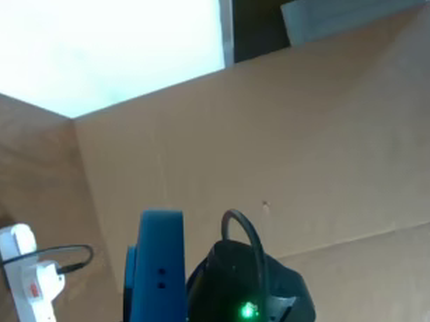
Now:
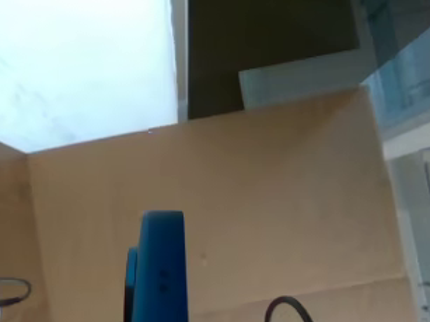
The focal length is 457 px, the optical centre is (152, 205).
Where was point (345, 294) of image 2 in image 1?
[422, 233]
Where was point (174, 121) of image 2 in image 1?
[221, 66]
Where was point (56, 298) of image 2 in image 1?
[118, 261]
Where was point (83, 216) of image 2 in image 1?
[136, 176]
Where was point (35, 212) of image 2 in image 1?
[88, 176]
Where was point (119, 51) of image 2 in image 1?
out of view
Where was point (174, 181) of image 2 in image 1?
[226, 130]
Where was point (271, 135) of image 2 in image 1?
[328, 68]
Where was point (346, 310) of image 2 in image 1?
[424, 249]
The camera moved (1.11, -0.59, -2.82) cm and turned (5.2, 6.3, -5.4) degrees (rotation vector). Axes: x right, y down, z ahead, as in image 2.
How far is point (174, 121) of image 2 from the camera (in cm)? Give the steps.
Match in image 1: (221, 66)
Lens distortion: small
Corrected for the turn = (221, 66) rotated by (-5.2, -6.3, 5.4) degrees = (180, 116)
Shift in x = 180 - 174 = 6 px, too small to triangulate
Depth by eye ≈ 97.6 cm
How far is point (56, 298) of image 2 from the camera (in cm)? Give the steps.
Match in image 1: (118, 261)
Lens distortion: small
Corrected for the turn = (118, 261) rotated by (-5.2, -6.3, 5.4) degrees = (59, 299)
Shift in x = 59 - 56 = 3 px, too small to triangulate
Depth by eye ≈ 101.9 cm
